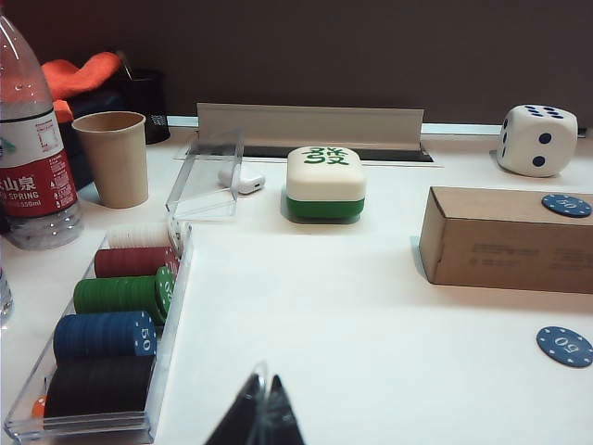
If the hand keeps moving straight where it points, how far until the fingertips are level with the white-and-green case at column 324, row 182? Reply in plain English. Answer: 13.3 inches from the fingertips.
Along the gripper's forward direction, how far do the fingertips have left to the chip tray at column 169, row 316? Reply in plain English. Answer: Estimated 6.6 inches.
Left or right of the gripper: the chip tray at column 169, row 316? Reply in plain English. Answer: Left, no doubt.
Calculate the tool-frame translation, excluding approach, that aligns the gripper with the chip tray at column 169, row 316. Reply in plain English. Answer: Move 3.5 inches left and 5.0 inches down.
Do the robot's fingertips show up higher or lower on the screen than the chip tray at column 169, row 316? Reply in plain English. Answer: The robot's fingertips are lower in the image.
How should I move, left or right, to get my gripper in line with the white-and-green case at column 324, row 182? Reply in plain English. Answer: From what I can see, right.
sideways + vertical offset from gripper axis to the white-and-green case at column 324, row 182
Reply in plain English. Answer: You'd move 1.1 inches right and 3.7 inches down.
